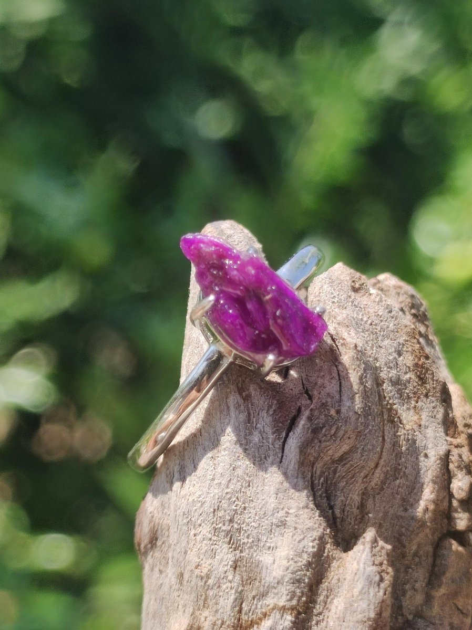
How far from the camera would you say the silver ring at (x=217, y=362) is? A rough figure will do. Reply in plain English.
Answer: The distance between the lens and the silver ring at (x=217, y=362) is 7 cm.
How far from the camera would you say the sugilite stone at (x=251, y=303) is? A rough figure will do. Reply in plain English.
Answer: The distance between the lens and the sugilite stone at (x=251, y=303) is 7 cm.
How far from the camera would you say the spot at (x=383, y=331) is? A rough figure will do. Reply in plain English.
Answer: The distance between the lens and the spot at (x=383, y=331) is 7 cm.
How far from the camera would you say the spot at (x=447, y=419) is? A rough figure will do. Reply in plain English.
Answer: The distance between the lens and the spot at (x=447, y=419) is 7 cm.
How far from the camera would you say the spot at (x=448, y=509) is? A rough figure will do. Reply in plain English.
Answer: The distance between the lens and the spot at (x=448, y=509) is 7 cm.
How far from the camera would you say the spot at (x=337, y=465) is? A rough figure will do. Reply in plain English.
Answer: The distance between the lens and the spot at (x=337, y=465) is 7 cm.
